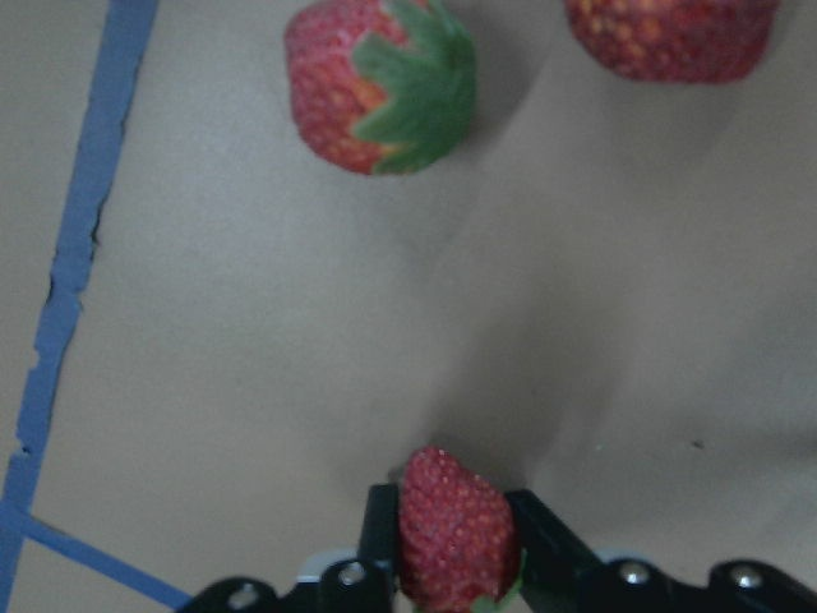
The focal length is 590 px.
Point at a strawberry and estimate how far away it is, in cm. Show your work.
Position in the image: (381, 70)
Opposite edges: (290, 86), (475, 86)
Size in pixels = 475 - 290 = 185 px
Actual size ≈ 3.0 cm
Distance from the camera = focal length * actual size / size in pixels = 590 * 3.0 / 185 = 9.6 cm
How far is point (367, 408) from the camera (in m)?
0.147
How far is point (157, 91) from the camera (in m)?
0.125
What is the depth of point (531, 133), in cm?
11.6
